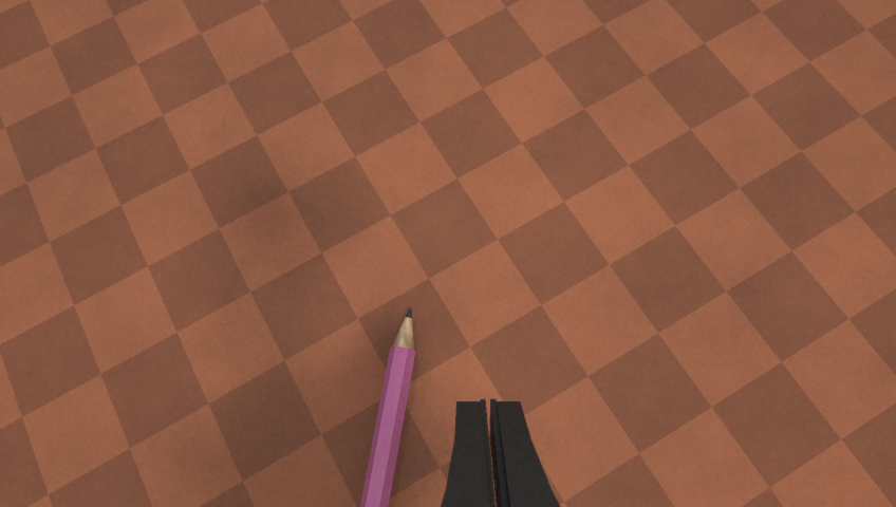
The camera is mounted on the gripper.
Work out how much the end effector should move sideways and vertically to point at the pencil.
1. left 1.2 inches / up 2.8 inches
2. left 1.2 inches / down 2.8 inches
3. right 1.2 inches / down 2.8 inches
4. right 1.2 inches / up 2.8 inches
2

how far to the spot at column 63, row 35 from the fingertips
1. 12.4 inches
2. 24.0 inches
1

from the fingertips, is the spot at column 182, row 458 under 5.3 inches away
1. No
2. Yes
1

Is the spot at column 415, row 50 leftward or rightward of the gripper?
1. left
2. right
1

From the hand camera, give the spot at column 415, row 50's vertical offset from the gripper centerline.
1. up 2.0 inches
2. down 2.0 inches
1

